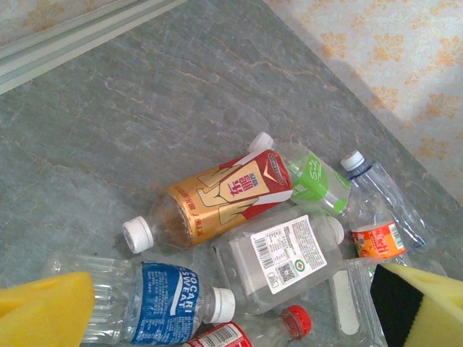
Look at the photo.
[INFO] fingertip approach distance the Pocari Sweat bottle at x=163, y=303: 8.4cm
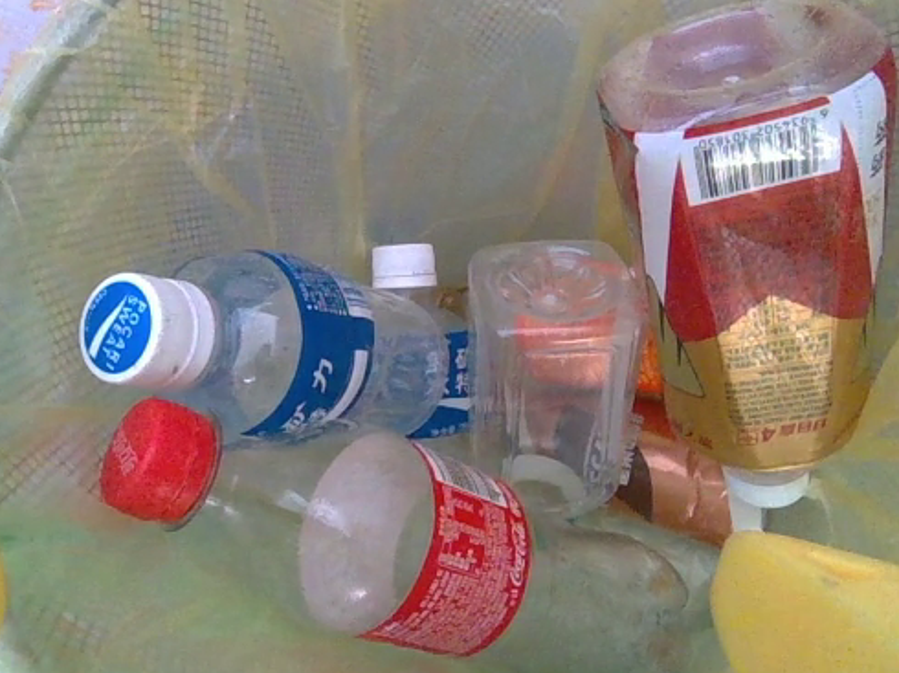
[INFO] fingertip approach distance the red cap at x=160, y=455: 7.7cm
